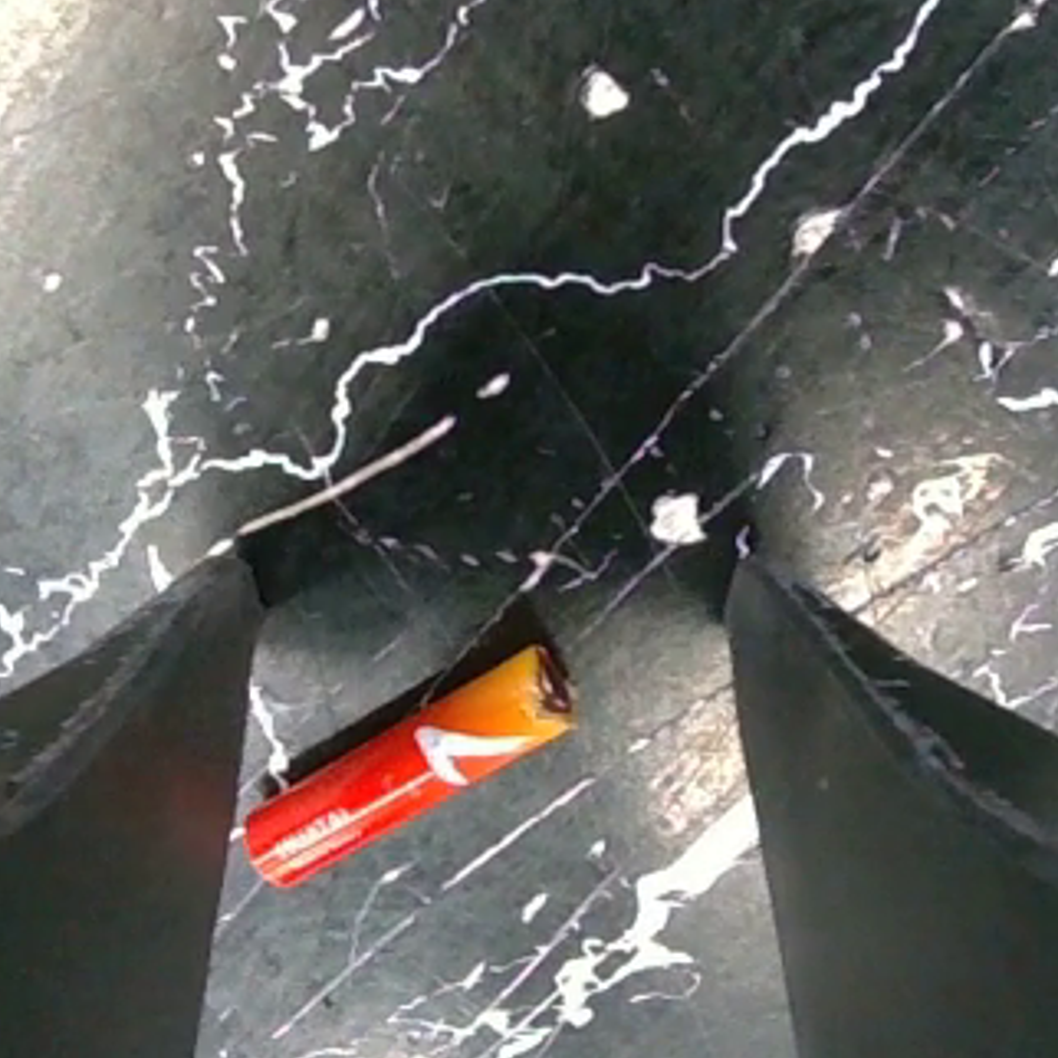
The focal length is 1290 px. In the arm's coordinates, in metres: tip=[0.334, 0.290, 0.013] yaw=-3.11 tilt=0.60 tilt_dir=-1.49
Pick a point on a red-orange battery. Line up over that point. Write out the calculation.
Red-orange battery: pixel (510, 711)
Going straight down, the gripper lands at: (498, 583)
Gap right in the image ≈ 0.002 m
Gap up in the image ≈ -0.014 m
Image right, in the arm's axes = (cos(yaw), sin(yaw)) = (cos(-3.11), sin(-3.11)) = (-1.000, -0.032)
Image up, in the arm's axes = (-sin(yaw), cos(yaw)) = (0.032, -1.000)
Move = gap right × image right + gap up × image up = 0.002 × (-1.000, -0.032) + (-0.014) × (0.032, -1.000) = (-0.002, 0.014) m
Target = tip + move = (0.334, 0.290) + (-0.002, 0.014) = (0.332, 0.304) m
Length of the move = √((-0.002)² + 0.014²) = 0.014 m
Lined up before moving (within 0.02 m)? 0.014 < 0.02, so yes
